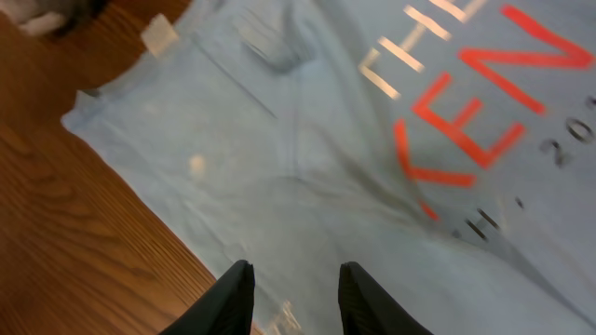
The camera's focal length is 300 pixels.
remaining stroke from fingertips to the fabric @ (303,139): 0.12 metres.
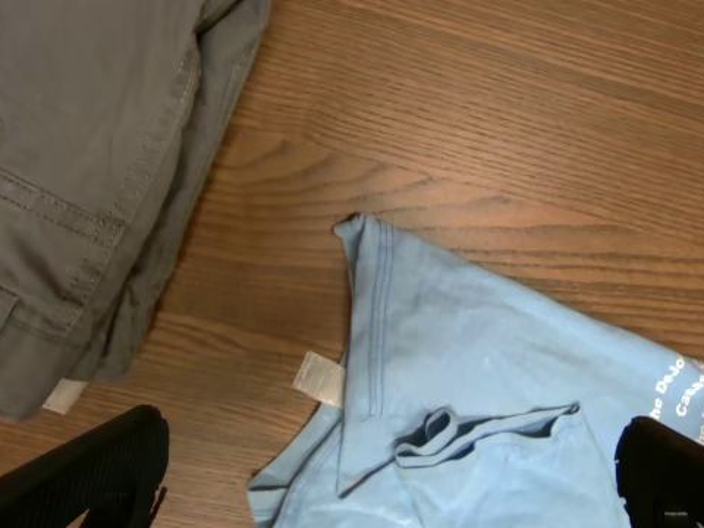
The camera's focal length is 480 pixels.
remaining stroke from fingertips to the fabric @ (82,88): 0.14 metres.
